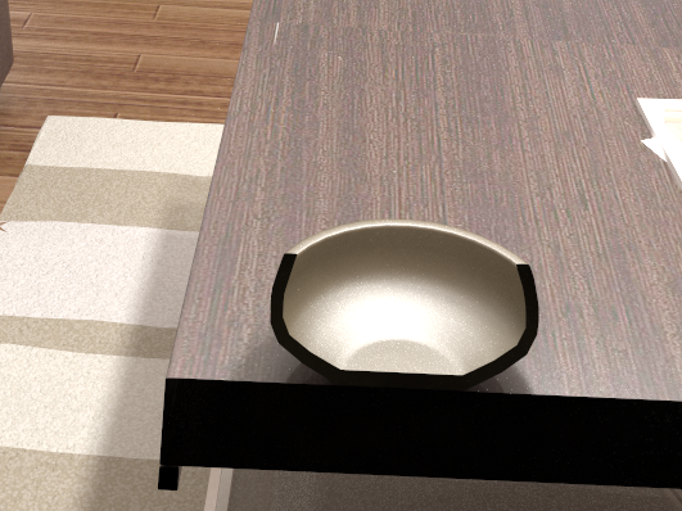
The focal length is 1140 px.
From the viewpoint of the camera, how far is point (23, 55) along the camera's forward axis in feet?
7.98

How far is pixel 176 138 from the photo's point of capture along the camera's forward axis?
2190 millimetres

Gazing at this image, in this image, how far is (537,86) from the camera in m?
1.28

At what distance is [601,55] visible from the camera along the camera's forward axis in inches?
53.0

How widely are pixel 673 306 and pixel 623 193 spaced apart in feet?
0.55

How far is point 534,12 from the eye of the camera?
1435 mm

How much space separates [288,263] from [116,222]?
1.13 meters

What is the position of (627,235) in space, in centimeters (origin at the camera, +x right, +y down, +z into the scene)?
(26, -2, 106)

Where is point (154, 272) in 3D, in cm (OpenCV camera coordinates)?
(-30, 3, 186)

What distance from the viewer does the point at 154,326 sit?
5.75 feet

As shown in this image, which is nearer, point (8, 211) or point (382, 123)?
point (382, 123)

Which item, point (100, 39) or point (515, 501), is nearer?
point (515, 501)

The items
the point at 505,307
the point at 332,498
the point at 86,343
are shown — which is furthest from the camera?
the point at 86,343

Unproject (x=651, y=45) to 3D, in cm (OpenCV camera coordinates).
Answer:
(37, -25, 138)

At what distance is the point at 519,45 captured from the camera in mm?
1357

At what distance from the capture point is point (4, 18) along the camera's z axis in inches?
84.8

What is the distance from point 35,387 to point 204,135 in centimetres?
73

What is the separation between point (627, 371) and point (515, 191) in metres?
0.25

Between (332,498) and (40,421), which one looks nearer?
(332,498)

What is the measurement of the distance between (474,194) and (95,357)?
0.80m

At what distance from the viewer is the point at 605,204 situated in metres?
1.10

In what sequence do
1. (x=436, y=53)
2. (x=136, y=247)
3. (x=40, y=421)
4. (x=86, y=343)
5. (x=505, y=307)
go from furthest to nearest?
1. (x=136, y=247)
2. (x=86, y=343)
3. (x=40, y=421)
4. (x=436, y=53)
5. (x=505, y=307)

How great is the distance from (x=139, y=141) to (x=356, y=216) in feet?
3.94
